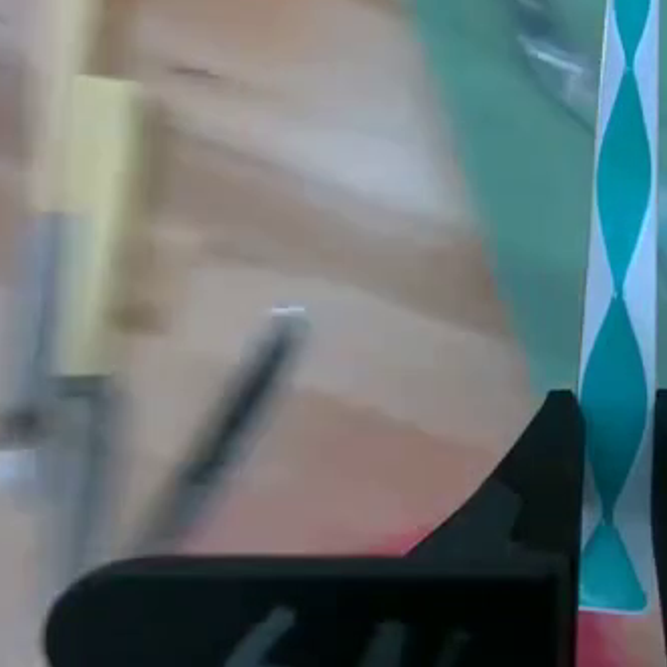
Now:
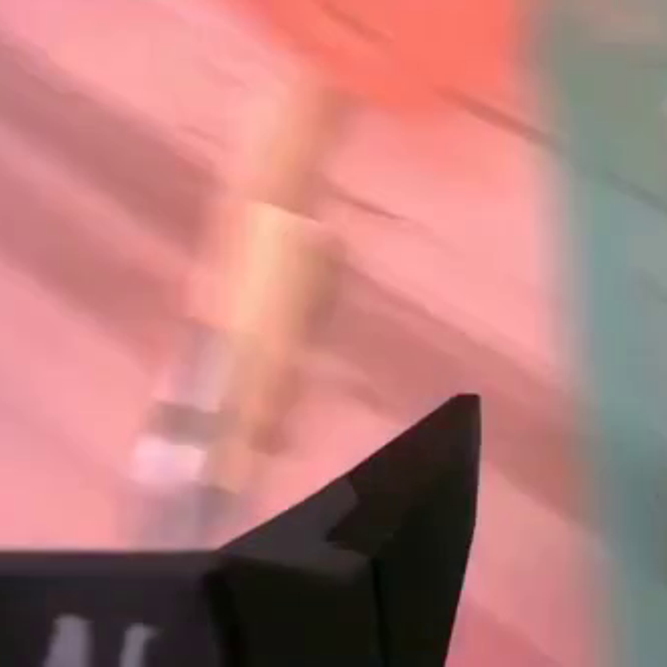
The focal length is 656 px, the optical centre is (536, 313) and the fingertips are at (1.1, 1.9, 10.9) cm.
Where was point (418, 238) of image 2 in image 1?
[250, 97]
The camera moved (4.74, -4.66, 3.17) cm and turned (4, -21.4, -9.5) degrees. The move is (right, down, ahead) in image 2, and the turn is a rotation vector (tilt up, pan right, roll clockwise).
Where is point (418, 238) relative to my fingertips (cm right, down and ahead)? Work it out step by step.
Same point in image 1: (250, 97)
Lens distortion: small
Without the rotation = (250, 97) rotated by (-4, 21.4, 9.5) degrees = (545, 140)
Parallax in x = 545 - 418 = 127 px
Pixels from centre = 545 - 536 = 9 px
Depth = (focal length * move right - pixels from centre * move ahead) / parallax = (656 * 4.74 - 9 * 3.17) / 127 = (3109.44 - 28.53) / 127 = 3080.91 / 127 = 24.3 cm
Right of the camera = (x - centre x) * depth / focal length = (418 - 536) * 24.3 / 656 = -4.4 cm
Down from the camera = (y - centre y) * depth / focal length = (238 - 313) * 24.3 / 656 = -2.8 cm
From the fingertips = (right, down, depth) - fingertips = (-4.4, -2.8, 24.3) - (1.1, 1.9, 10.9) = (-5.5, -4.7, 13.4) cm
Between the fingers? no
